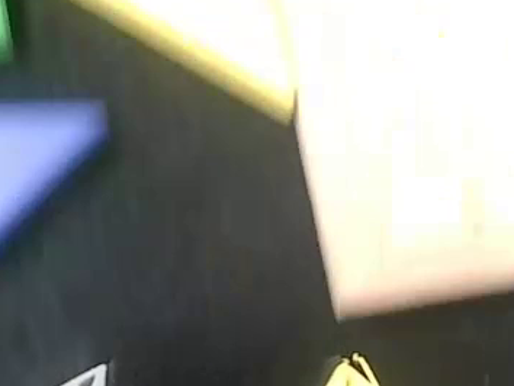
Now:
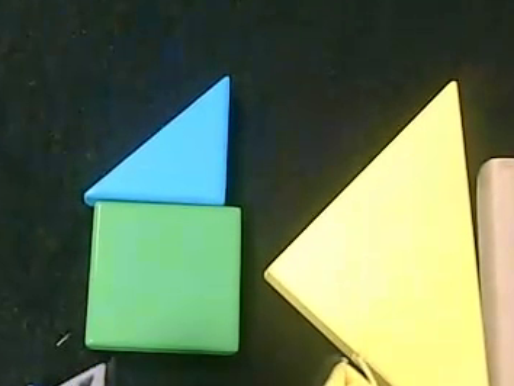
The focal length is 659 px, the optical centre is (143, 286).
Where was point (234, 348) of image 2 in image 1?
[7, 44]
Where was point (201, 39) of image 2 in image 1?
out of view
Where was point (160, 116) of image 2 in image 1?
out of view
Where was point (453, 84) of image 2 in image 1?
out of view
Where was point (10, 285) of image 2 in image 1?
out of view
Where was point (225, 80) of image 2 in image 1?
out of view
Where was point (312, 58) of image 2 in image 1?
out of view
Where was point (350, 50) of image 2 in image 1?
out of view
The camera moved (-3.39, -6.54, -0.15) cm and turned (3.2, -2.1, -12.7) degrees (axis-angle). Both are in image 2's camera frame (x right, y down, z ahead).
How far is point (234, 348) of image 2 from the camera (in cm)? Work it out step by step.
Match in image 1: (7, 44)
Lens distortion: small
Without the rotation = (7, 44) rotated by (-3.2, 2.1, 12.7) degrees = (85, 65)
Disparity in y = 65 - 348 = -283 px
Pixels from centre = 65 - 286 = -221 px
Depth = (focal length * move down - pixels from centre * move ahead) / disparity = (659 * (-6.54) - (-221) * (-0.15)) / (-283) = (-4309.86 - 33.15) / (-283) = -4343.01 / (-283) = 15.3 cm
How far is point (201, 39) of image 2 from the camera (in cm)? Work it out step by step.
Match in image 1: out of view, so can't triangulate
Estimated depth: about 18.3 cm
